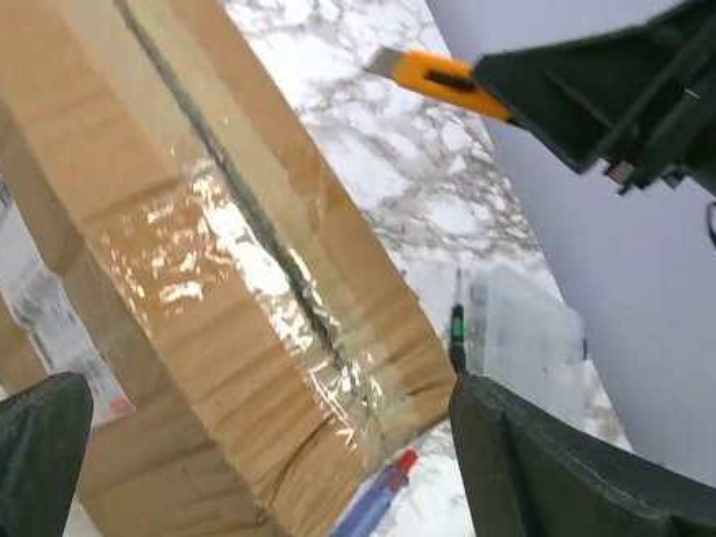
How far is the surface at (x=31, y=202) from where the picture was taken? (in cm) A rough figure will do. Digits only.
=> 26
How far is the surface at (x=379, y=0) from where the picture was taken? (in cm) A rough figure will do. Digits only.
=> 84
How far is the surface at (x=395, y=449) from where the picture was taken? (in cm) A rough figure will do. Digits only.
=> 30
